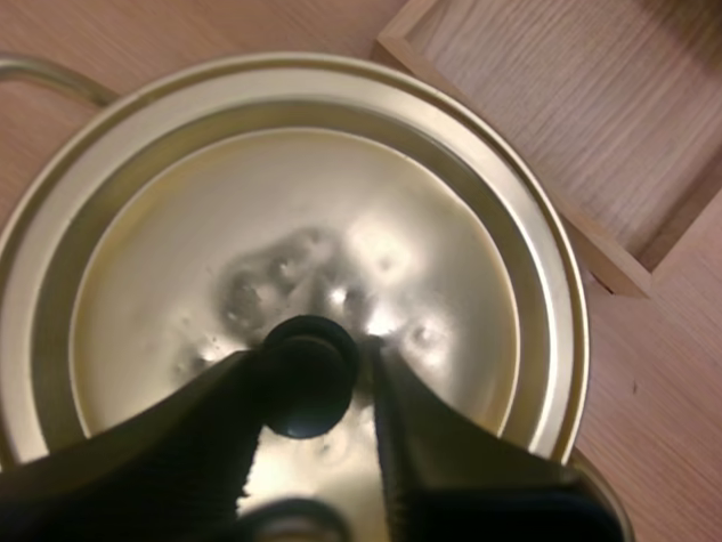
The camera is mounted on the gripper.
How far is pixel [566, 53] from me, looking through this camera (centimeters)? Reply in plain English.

The depth of pixel [566, 53] is 19.4 cm.

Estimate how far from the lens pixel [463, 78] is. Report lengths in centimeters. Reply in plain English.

Along the camera's viewing axis, pixel [463, 78] is 19.0 cm out.

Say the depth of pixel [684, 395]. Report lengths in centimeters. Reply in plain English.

In this image, the depth of pixel [684, 395] is roughly 21.9 cm.

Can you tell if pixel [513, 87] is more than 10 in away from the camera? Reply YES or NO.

NO

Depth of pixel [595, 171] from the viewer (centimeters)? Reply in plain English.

The camera is separated from pixel [595, 171] by 19.9 cm.

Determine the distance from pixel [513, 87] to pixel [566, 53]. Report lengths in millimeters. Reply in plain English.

The actual distance between pixel [513, 87] and pixel [566, 53] is close to 30 mm.

